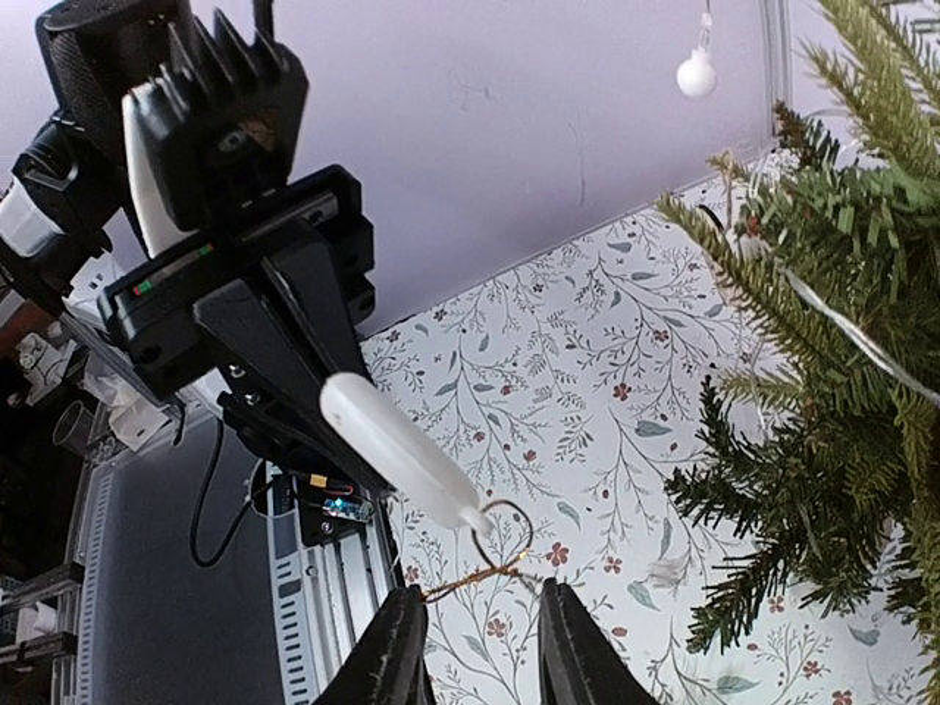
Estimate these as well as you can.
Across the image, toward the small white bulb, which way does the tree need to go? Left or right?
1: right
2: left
2
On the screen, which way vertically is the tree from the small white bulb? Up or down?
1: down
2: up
1
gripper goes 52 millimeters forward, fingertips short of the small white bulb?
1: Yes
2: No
1
